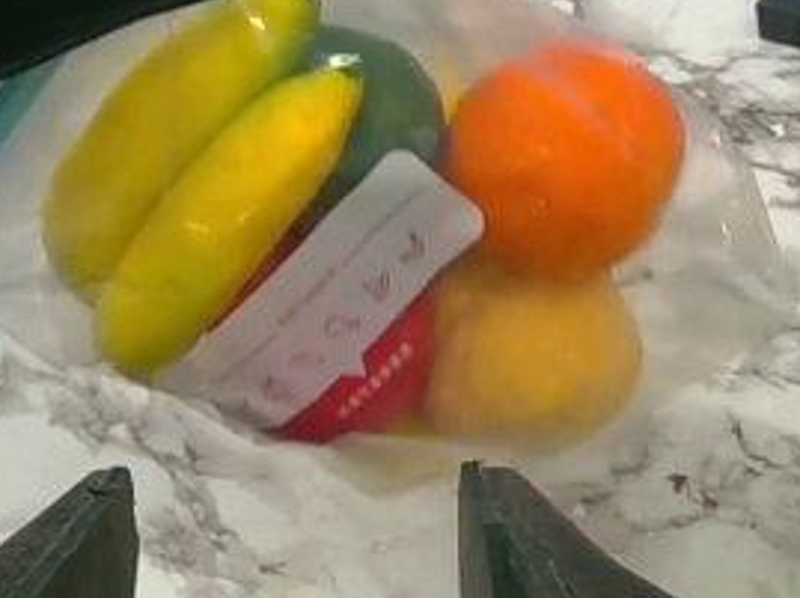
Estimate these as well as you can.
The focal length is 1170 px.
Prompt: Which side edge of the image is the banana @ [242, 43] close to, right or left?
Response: left

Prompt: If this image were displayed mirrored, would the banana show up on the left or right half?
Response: right

